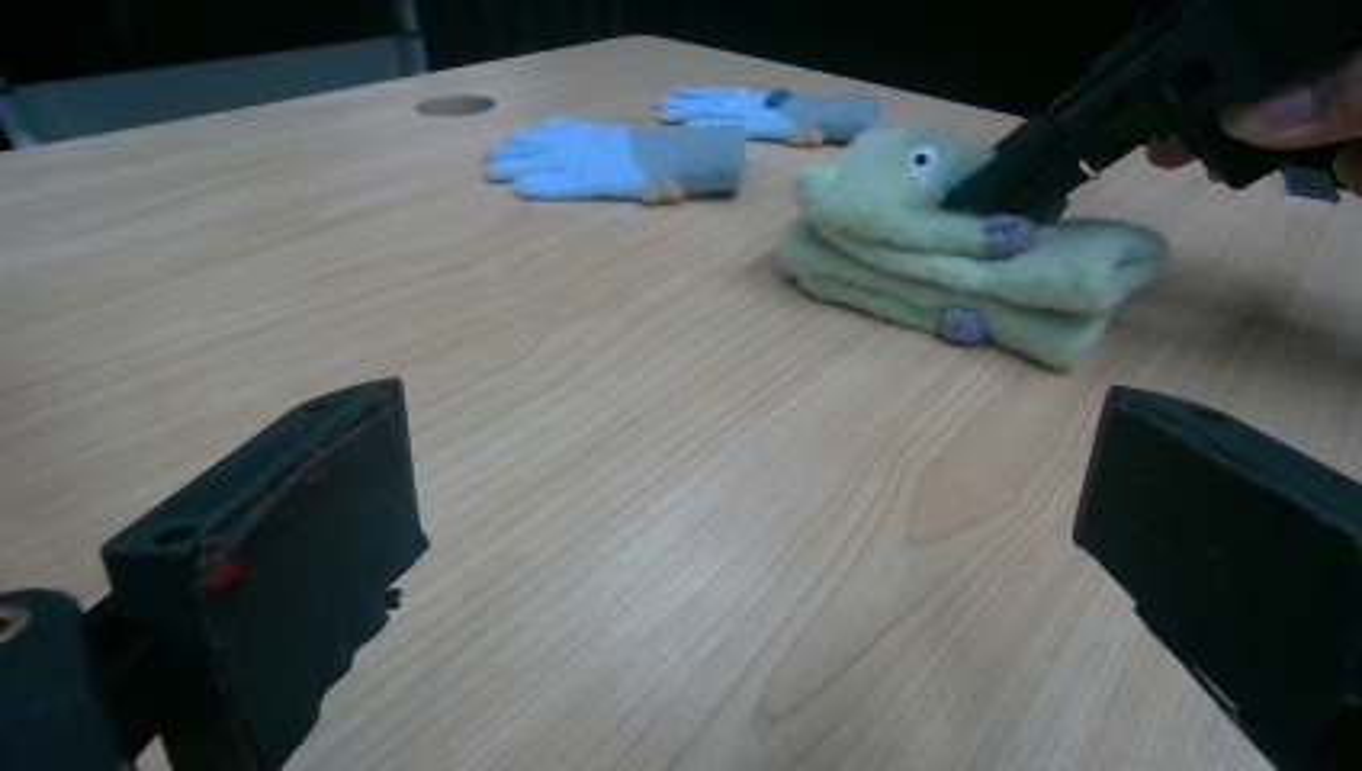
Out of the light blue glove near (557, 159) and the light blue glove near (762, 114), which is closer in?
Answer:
The light blue glove near (557, 159)
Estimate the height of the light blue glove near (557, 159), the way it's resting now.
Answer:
2 cm
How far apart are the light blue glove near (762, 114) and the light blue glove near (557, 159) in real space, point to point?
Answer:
14 cm
